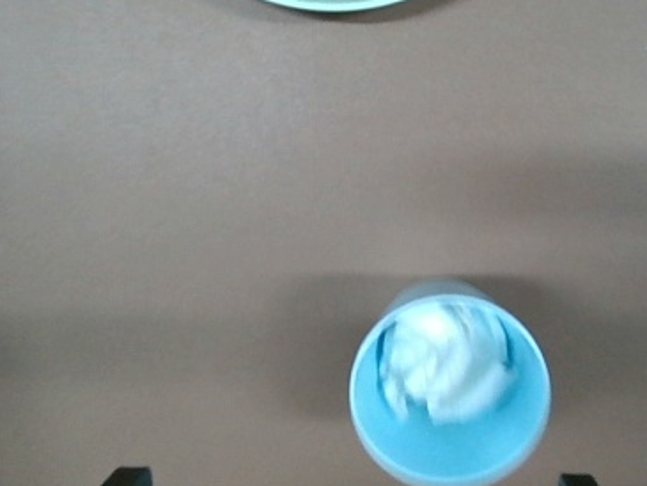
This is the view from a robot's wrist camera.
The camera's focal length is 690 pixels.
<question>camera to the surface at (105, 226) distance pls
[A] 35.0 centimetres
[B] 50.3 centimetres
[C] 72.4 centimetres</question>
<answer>A</answer>
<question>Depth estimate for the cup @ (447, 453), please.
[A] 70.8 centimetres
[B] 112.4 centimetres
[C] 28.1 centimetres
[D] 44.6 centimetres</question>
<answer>C</answer>
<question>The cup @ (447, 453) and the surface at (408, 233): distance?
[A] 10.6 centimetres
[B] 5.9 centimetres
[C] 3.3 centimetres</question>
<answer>A</answer>
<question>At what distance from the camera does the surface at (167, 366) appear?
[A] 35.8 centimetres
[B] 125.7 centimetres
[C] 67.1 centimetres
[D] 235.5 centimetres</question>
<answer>A</answer>
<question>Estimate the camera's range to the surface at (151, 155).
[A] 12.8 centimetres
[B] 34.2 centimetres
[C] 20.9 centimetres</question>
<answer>B</answer>
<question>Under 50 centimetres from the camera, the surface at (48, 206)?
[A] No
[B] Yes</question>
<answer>B</answer>
